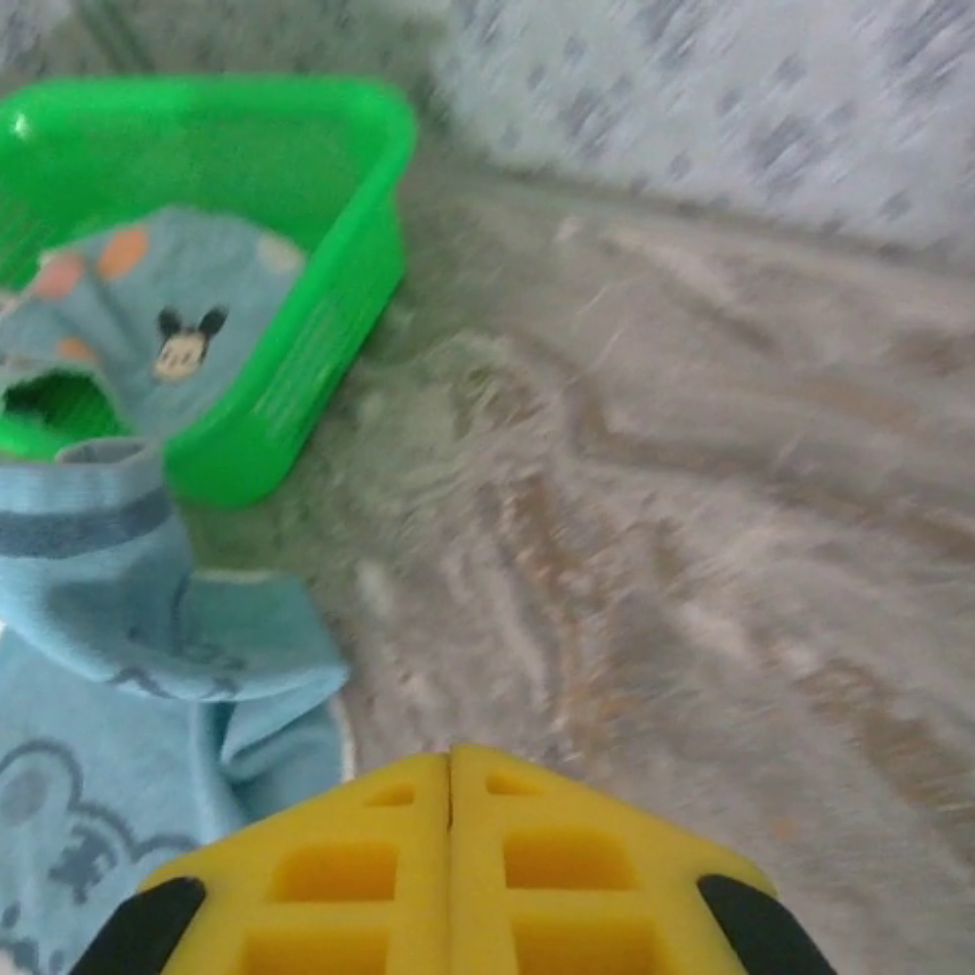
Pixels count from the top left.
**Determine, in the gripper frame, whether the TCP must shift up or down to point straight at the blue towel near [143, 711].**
Down.

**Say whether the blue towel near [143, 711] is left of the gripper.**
Yes.

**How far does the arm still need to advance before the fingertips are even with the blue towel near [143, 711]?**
23 centimeters.

